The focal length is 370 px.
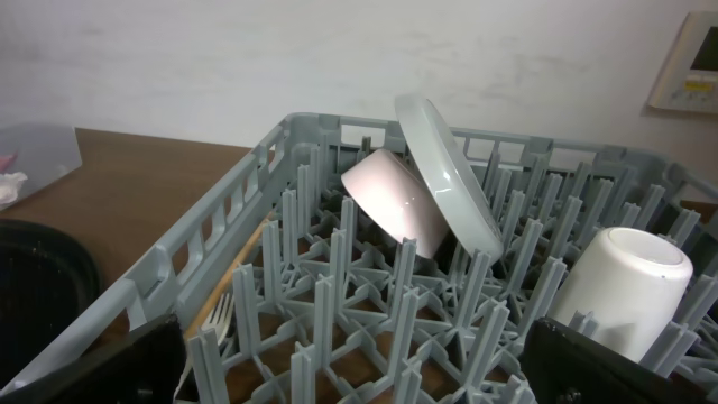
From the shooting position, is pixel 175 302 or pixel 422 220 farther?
pixel 422 220

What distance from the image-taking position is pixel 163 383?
84mm

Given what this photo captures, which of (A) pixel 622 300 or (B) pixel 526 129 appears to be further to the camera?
(B) pixel 526 129

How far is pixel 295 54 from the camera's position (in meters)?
0.57

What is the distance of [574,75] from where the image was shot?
1.762ft

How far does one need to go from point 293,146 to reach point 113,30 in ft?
1.23

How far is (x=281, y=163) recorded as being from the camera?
456mm

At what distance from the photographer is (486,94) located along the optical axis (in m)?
0.57

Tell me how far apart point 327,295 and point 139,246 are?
0.27 meters

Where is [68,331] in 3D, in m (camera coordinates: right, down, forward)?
(-0.137, 0.062, 0.172)

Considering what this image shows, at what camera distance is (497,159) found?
19.67 inches

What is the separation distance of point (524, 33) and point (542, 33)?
0.081ft

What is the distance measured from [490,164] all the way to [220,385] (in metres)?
0.42

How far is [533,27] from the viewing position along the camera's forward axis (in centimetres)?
51.5

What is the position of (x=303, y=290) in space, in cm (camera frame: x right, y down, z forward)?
(-4.8, 8.1, 33.1)

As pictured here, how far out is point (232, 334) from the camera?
279 millimetres

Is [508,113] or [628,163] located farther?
[508,113]

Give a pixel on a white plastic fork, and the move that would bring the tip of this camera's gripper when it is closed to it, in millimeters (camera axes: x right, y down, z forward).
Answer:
(221, 318), offset (-103, 55, 185)
